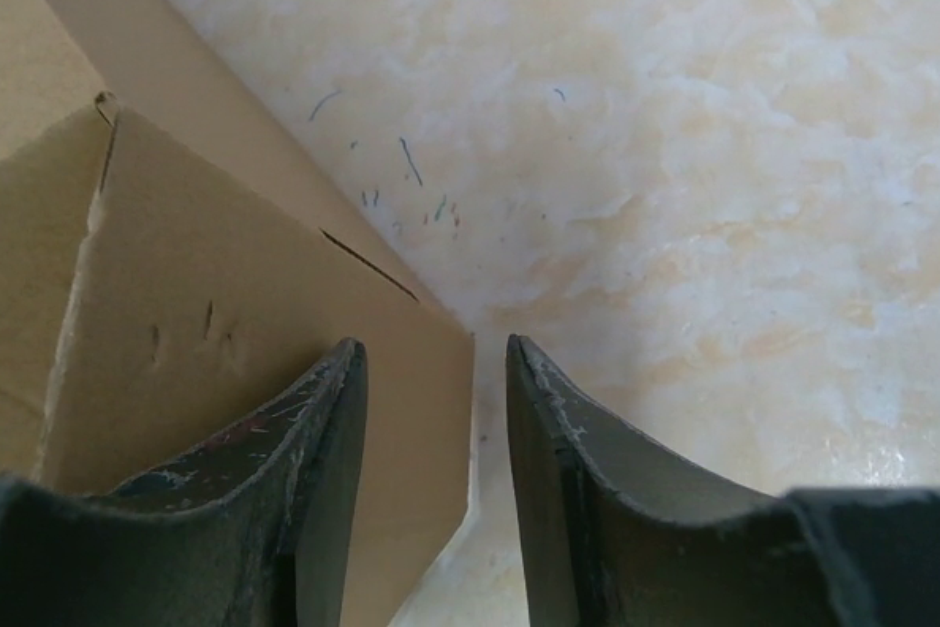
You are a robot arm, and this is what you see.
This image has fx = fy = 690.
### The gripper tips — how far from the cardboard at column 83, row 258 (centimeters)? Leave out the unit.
7.3

